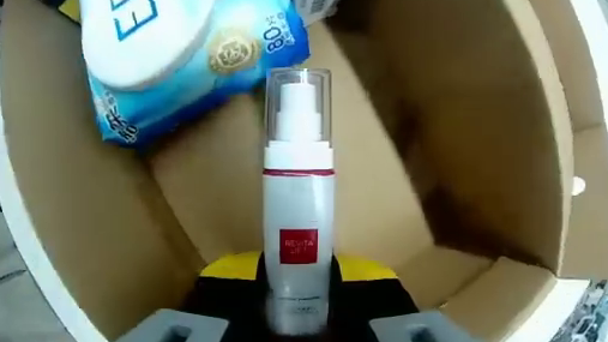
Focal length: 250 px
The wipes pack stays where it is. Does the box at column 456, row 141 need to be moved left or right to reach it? Left.
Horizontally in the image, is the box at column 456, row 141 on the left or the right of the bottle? Right.
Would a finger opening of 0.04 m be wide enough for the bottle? Yes.
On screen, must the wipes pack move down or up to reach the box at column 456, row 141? Down.
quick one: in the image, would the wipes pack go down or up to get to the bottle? Down.
